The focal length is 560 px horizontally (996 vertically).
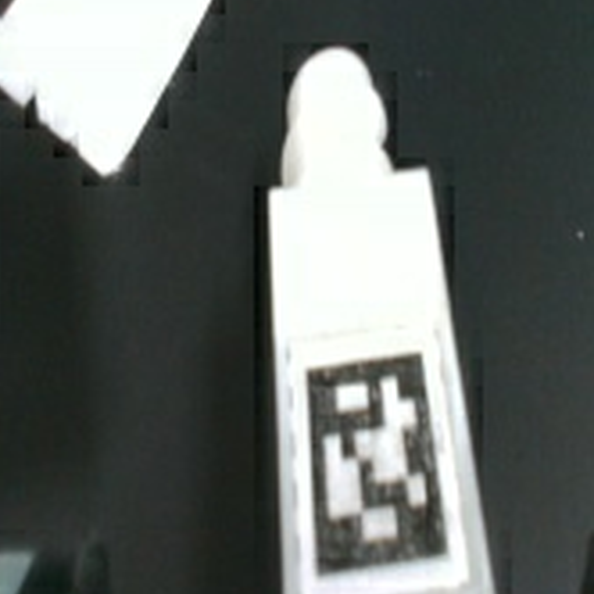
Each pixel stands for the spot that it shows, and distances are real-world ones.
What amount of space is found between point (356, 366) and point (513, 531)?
0.045 m

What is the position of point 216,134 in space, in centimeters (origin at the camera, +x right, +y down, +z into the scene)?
(-2.1, -2.4, 15.0)

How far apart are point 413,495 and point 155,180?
87 mm

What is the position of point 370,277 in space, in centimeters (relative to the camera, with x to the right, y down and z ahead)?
(1.3, -0.2, 9.9)

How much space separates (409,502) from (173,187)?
0.272 feet

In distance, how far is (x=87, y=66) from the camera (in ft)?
0.520

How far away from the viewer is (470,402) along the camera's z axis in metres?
0.124

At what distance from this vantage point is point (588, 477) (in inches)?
4.66

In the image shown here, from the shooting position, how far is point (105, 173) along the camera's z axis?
5.77 inches

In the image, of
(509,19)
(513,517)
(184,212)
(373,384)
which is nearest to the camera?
(373,384)

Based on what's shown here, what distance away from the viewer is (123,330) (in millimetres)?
132

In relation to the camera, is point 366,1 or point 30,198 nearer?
point 30,198

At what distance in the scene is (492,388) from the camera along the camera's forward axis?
125mm

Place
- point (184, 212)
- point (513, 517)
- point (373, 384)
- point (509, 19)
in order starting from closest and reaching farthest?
point (373, 384) → point (513, 517) → point (184, 212) → point (509, 19)

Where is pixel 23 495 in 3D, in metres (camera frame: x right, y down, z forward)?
(-0.057, 0.023, 0.120)

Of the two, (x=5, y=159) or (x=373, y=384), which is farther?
(x=5, y=159)

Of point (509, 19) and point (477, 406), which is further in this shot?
point (509, 19)

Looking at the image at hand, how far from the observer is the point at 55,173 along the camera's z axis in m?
0.147

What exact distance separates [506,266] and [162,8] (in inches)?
4.08

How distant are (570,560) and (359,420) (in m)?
0.053

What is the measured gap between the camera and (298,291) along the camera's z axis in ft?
0.326

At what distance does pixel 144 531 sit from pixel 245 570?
0.069 feet

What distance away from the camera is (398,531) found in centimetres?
8.6
